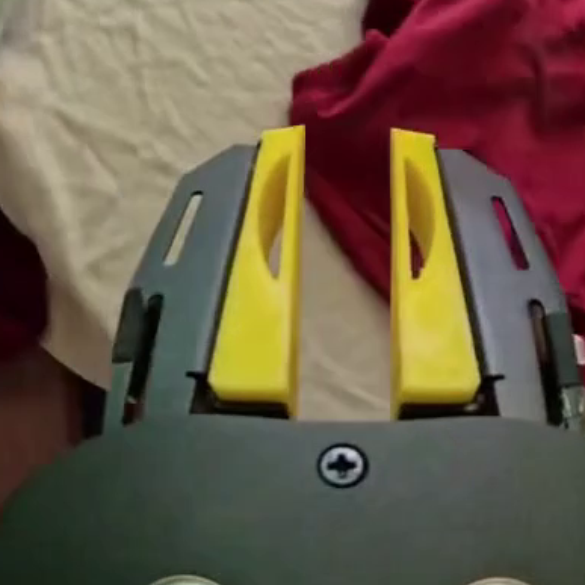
Query: From the camera's point of view, is point 12,303 or point 167,289 farther away?
Result: point 12,303
Query: From the camera's point of view, is point 198,325 or point 290,26 farther away?
Result: point 290,26
Query: From the camera's point of view, is point 139,111 or point 349,250 farther away?
Result: point 349,250
Query: I want to know how far point 306,46 is from the camera. I need it in inches. Number only.
Result: 10.4
Query: What's the 3D distance point 198,325 to point 349,250? I need it in inches. Number only.
Result: 7.9
